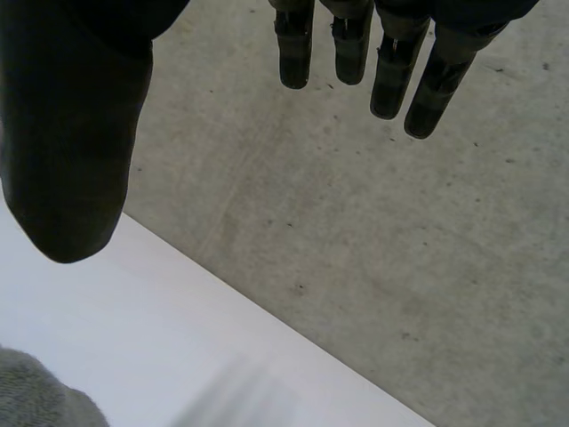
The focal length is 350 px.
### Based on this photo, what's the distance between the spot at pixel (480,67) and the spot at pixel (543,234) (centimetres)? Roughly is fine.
29 cm

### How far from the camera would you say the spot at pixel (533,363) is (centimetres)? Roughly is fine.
56 cm

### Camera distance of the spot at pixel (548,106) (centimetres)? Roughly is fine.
54 cm

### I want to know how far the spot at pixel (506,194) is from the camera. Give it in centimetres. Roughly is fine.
56 cm

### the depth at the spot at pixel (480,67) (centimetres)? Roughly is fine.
57 cm

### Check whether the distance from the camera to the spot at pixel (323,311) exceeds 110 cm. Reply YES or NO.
NO

